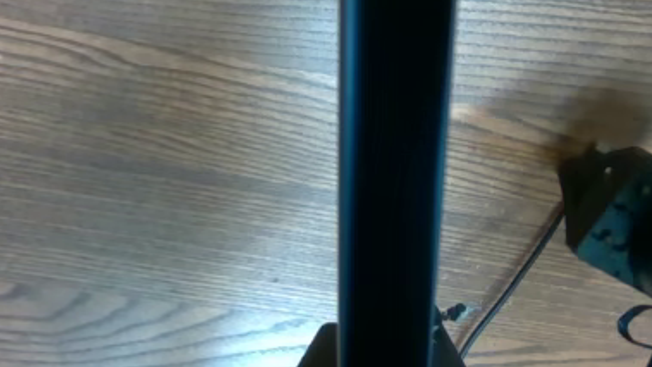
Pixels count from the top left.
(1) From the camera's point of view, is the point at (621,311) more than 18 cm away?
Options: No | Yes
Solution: Yes
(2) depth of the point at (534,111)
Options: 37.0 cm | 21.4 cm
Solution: 37.0 cm
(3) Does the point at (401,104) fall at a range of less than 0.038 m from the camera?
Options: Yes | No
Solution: No
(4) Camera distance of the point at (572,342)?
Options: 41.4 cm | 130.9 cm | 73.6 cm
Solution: 41.4 cm
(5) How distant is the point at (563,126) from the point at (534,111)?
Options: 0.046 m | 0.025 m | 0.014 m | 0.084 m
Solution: 0.025 m
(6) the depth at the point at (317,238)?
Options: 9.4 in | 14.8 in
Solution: 14.8 in
